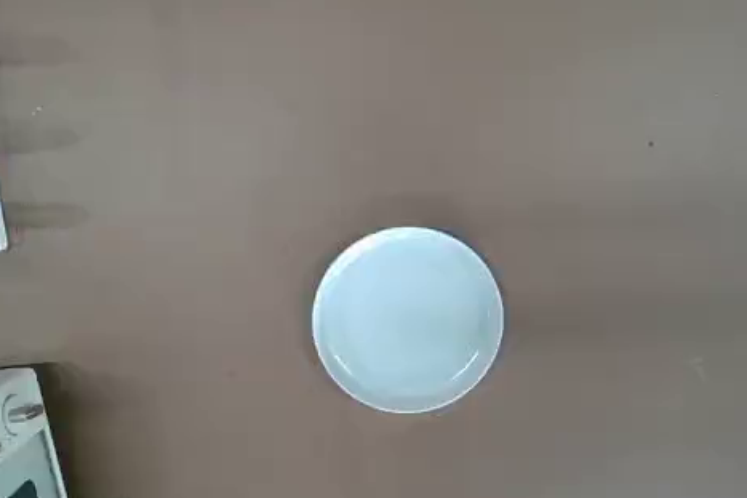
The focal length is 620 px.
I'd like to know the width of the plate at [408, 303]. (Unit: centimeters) 18.6
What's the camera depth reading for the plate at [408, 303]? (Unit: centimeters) 61.4
